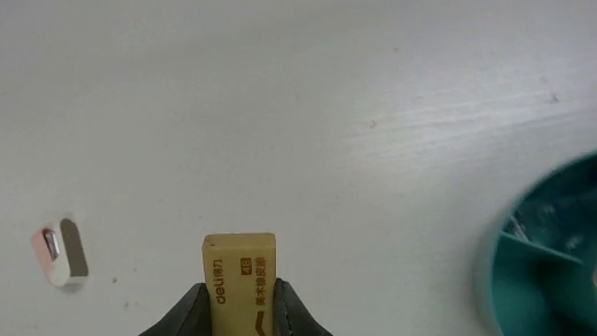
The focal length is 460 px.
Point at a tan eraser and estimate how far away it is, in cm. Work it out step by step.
Position in the image: (237, 262)
Edges: (207, 287), (274, 287)
Size in pixels = 274 - 207 = 67 px
True size ≈ 2.0 cm
Distance = focal length · true size / size in pixels = 460 · 2.0 / 67 = 13.7 cm
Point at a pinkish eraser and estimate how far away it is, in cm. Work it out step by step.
Position in the image: (60, 256)
Edges: (52, 224), (69, 284)
Size in pixels = √((69 - 52)² + (284 - 224)²) = 62 px
True size ≈ 6.0 cm
Distance = focal length · true size / size in pixels = 460 · 6.0 / 62 = 44.5 cm
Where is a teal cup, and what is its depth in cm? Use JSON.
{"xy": [505, 300], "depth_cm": 29.9}
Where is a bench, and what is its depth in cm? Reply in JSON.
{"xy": [292, 92], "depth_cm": 39.3}
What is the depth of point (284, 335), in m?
0.099
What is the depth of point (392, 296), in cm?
35.8
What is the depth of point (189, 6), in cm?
43.0
